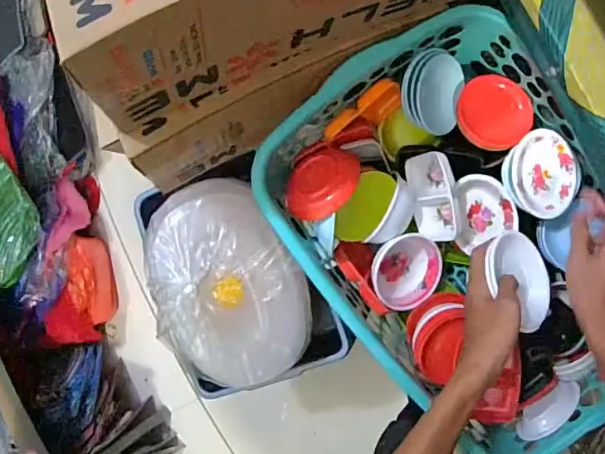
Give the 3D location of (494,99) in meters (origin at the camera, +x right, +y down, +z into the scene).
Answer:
(0.205, -0.143, 0.519)

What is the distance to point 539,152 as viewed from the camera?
1.703 ft

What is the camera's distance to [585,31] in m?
0.358

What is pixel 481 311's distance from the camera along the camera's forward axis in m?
0.433

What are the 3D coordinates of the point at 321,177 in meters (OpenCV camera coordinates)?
(0.019, -0.050, 0.510)

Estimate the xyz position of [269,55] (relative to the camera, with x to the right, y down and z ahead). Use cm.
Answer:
(-3.4, -14.6, 42.3)

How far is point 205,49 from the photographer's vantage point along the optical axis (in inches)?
13.97

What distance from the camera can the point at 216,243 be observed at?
0.689 metres

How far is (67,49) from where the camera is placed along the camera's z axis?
26.1cm

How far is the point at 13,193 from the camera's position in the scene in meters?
1.207

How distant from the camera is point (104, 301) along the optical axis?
1.371 meters

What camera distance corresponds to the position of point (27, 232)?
46.80 inches
